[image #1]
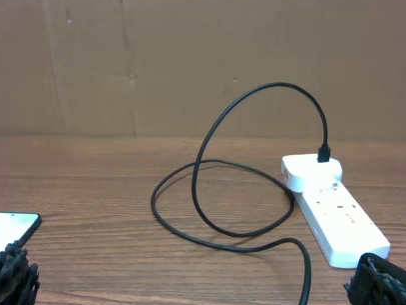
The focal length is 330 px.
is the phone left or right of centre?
left
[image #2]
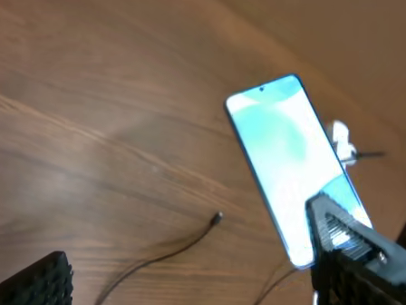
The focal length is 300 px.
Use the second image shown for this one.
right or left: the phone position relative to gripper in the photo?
right
